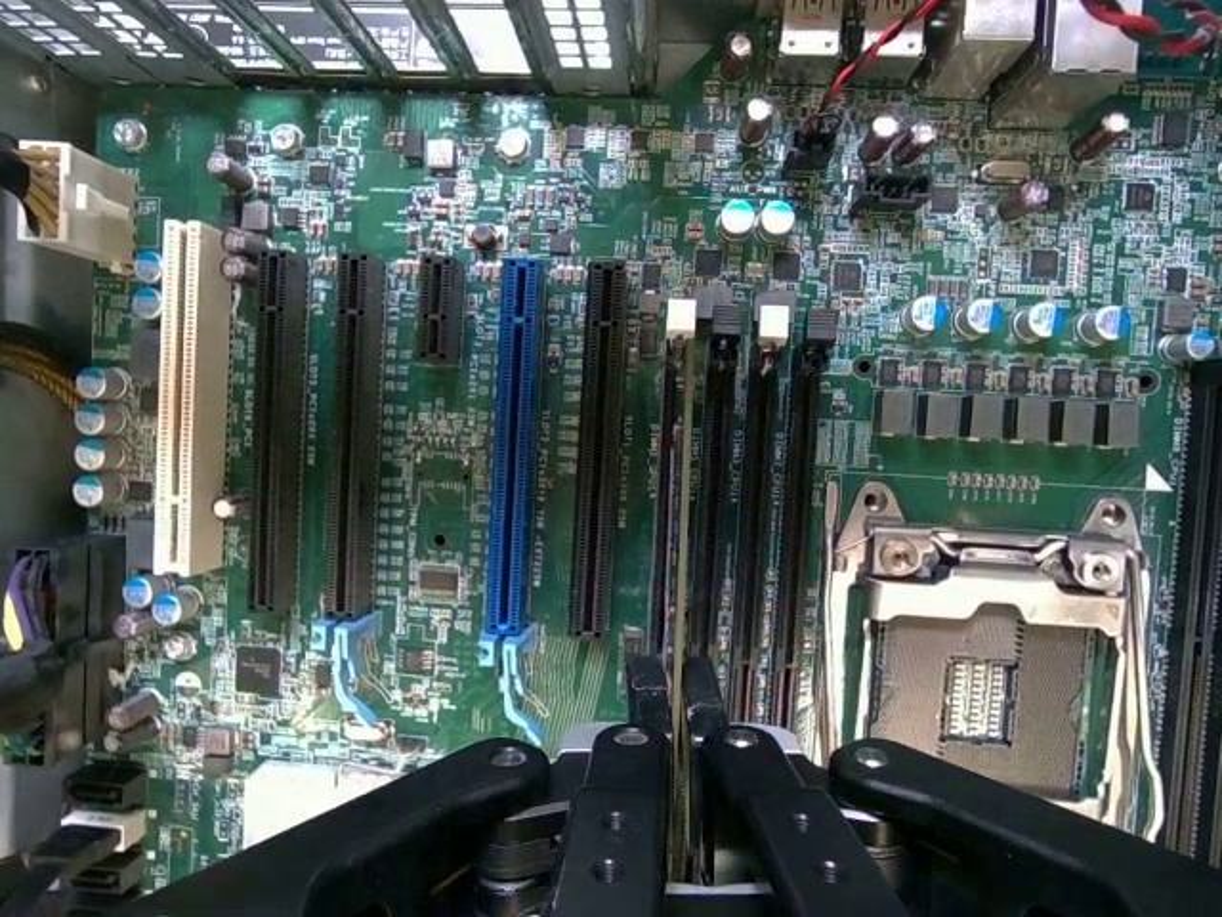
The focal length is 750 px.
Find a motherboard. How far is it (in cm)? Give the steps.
Location: (503, 396)
Opposite edges: (87, 474), (1189, 417)
Size in pixels = sqrt((1189 - 87)^2 + (474 - 417)^2) = 1103 px
Actual size: about 27.2 cm
Distance from the camera = focal length * actual size / size in pixels = 750 * 27.2 / 1103 = 18.5 cm
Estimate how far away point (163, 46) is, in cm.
17.2
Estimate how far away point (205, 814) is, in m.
0.198
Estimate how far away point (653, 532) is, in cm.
18.5
